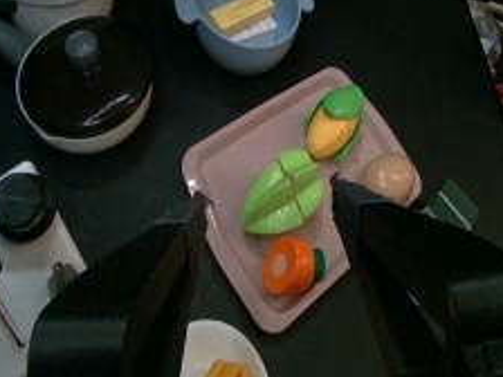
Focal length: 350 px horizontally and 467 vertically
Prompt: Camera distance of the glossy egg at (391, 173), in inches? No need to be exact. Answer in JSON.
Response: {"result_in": 15}

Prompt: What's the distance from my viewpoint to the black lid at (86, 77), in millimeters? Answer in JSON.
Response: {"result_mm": 338}

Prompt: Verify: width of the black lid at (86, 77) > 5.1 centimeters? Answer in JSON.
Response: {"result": true}

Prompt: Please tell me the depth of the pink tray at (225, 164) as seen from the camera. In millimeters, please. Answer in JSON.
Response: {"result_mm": 366}

